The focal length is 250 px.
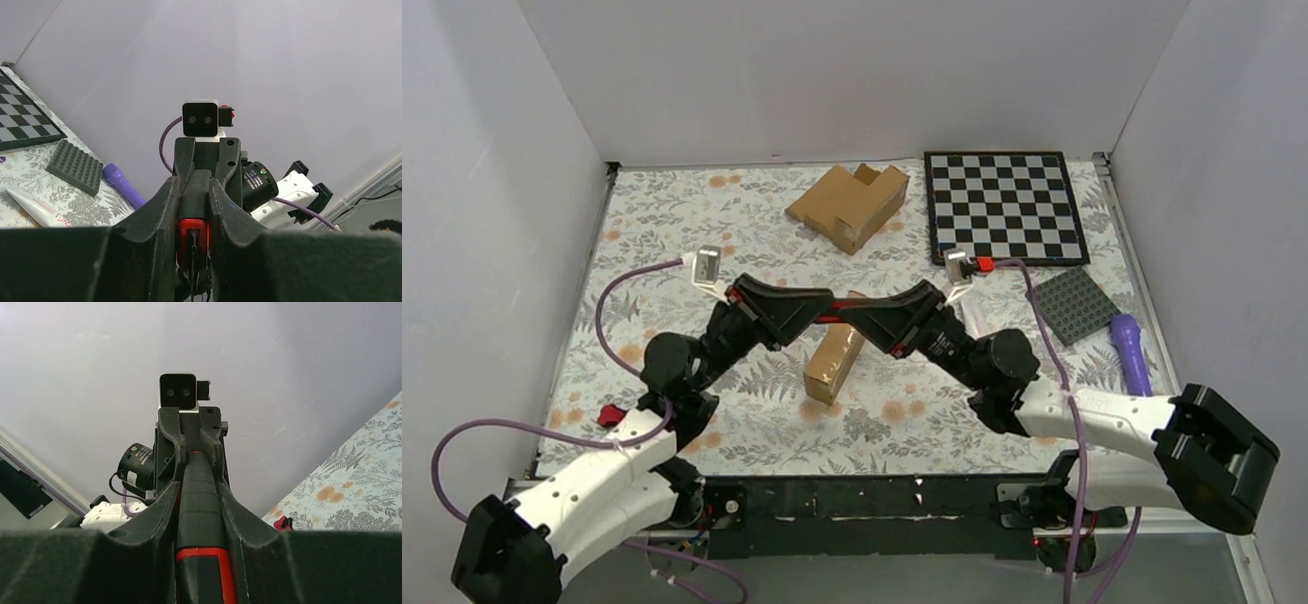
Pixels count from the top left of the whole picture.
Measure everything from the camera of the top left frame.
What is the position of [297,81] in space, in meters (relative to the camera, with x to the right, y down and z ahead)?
(0.275, -0.199, 0.719)

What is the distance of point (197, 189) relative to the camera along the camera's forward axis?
130 mm

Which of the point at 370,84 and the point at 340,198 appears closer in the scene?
the point at 370,84

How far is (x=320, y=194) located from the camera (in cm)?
46.8

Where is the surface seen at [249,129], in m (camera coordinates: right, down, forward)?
(0.146, -0.063, 0.755)

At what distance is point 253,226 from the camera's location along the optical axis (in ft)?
0.25

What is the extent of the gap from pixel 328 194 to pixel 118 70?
66.0cm

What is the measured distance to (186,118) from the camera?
0.956 ft

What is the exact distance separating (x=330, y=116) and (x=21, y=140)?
2.590 feet

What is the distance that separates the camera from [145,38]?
0.74 meters

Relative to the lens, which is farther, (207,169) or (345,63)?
(345,63)

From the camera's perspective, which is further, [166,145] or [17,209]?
[166,145]

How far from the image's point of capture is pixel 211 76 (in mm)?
741

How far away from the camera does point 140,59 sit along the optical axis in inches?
29.69

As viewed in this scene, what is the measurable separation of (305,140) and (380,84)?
24.8 centimetres

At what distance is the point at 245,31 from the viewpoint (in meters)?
0.71

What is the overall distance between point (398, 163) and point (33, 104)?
3.366 feet
